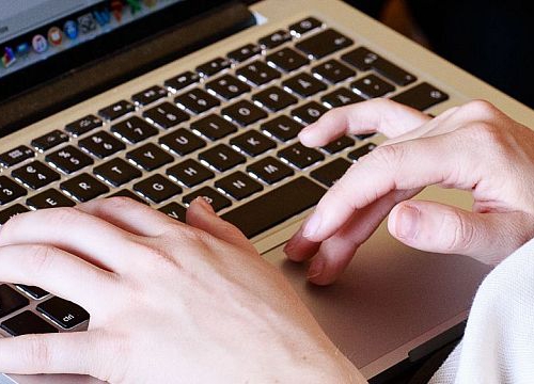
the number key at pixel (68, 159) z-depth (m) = 0.723
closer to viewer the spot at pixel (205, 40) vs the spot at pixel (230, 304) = spot at pixel (230, 304)
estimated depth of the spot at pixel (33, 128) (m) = 0.742
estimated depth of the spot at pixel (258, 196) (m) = 0.718
